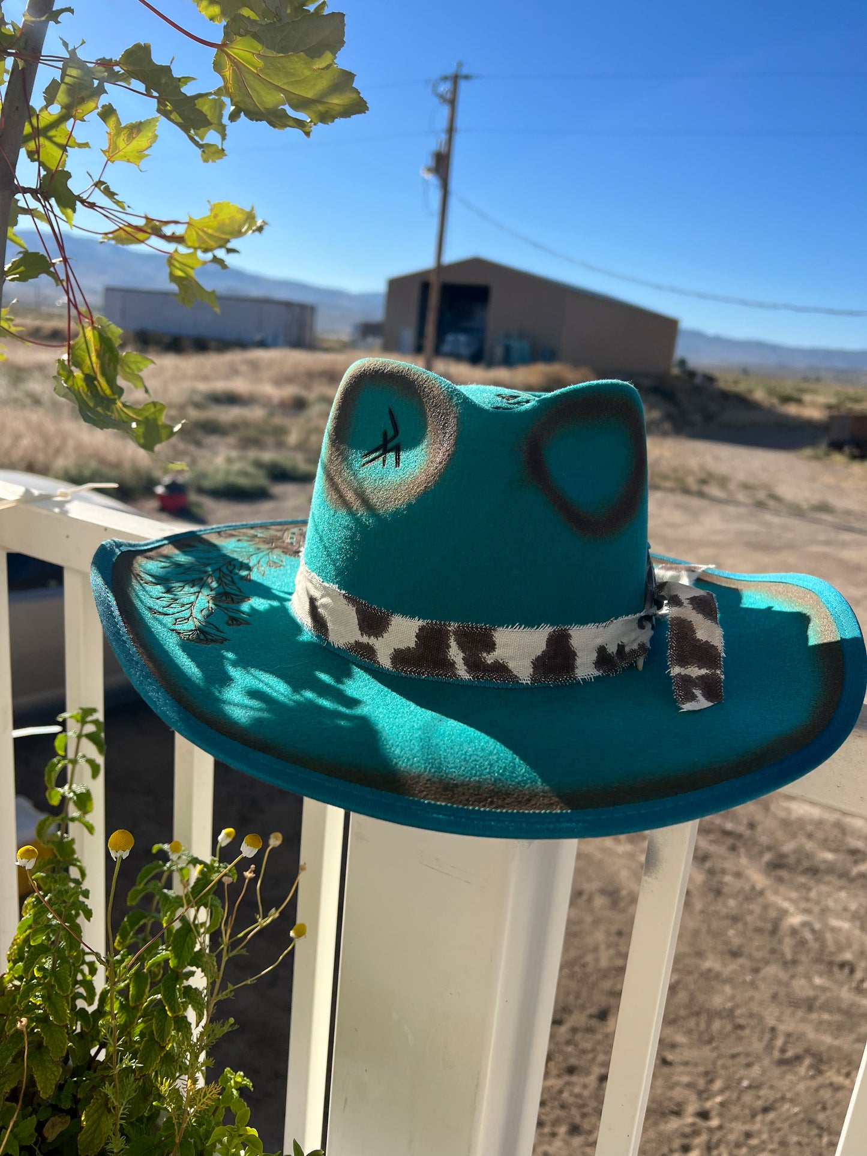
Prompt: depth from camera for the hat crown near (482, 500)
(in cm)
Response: approx. 55.0 cm

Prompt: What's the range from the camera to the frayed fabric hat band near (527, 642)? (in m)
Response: approx. 0.557 m

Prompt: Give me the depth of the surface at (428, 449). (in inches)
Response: approx. 22.2 in

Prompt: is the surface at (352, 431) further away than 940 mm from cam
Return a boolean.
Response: false

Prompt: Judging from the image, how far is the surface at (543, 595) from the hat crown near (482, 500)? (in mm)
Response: approx. 56 mm

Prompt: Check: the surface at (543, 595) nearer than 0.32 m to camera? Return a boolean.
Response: false

